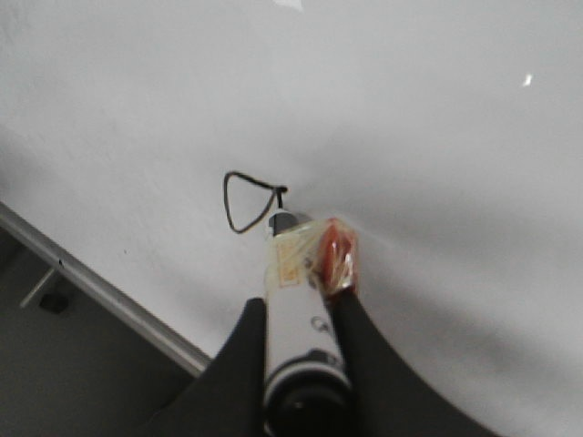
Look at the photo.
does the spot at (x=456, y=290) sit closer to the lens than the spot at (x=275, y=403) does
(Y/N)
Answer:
N
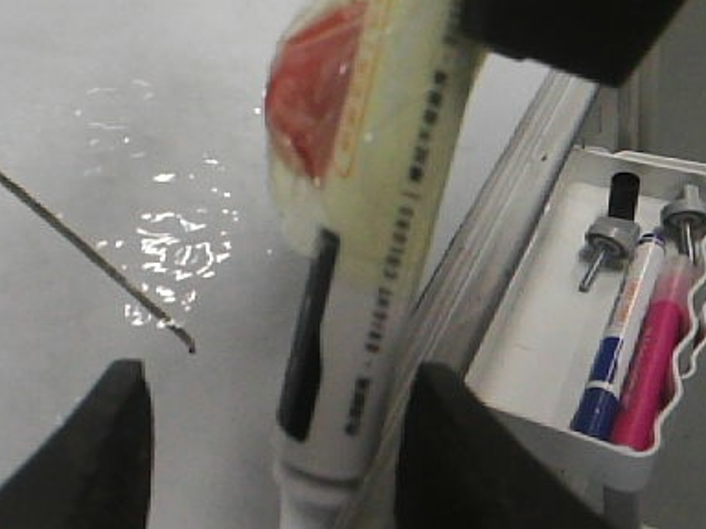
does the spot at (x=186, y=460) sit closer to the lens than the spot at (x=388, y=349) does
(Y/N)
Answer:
N
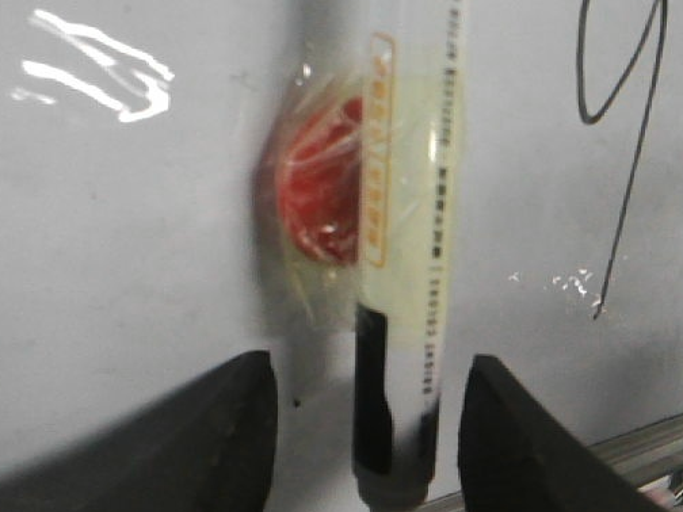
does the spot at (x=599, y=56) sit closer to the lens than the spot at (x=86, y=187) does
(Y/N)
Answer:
N
